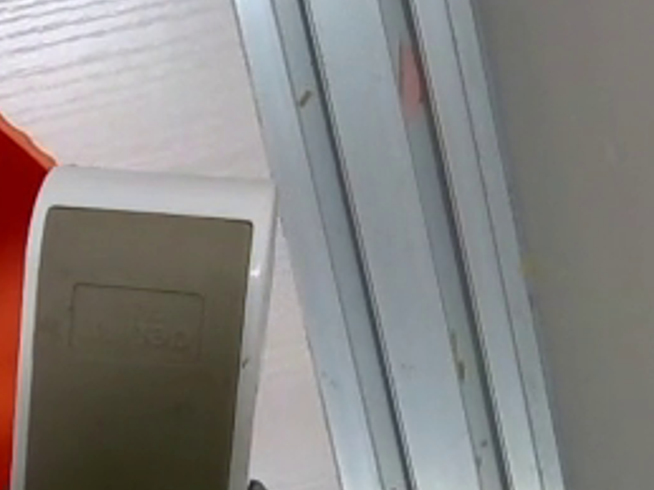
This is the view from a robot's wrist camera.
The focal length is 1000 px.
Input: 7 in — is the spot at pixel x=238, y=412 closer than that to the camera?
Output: Yep
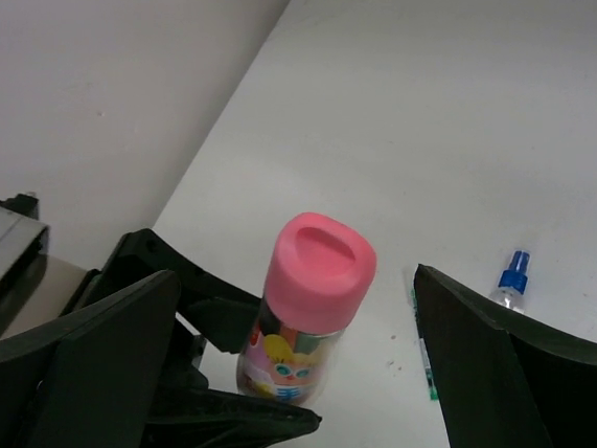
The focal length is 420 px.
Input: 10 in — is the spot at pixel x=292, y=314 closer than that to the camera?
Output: Yep
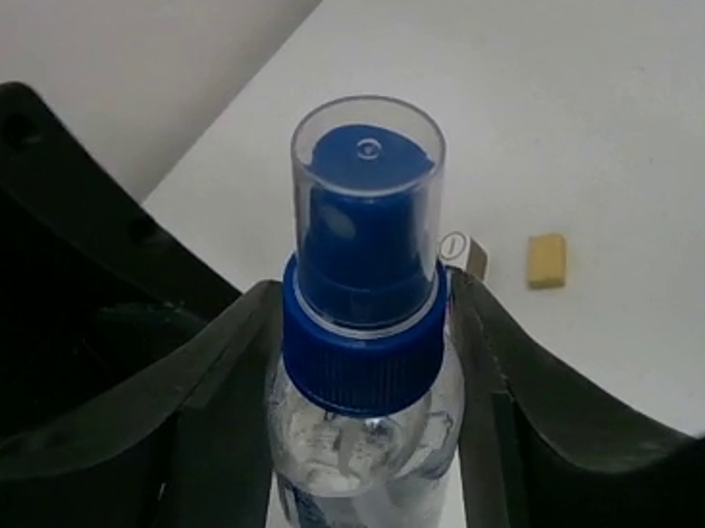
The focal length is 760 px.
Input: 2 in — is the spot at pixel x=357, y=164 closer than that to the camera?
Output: Nope
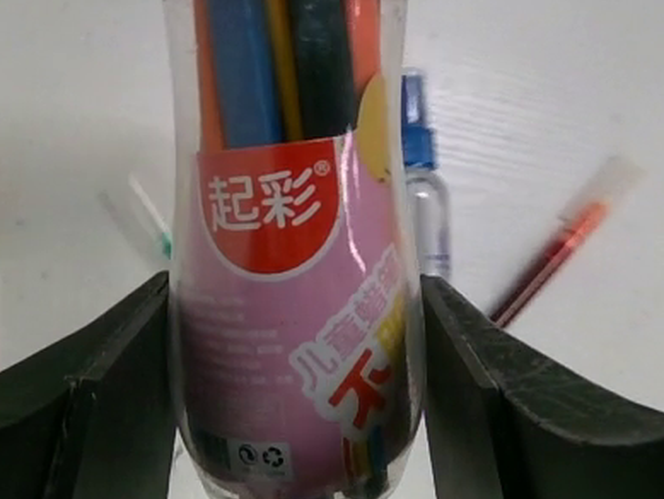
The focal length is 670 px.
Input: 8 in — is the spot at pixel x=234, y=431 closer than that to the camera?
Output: Yep
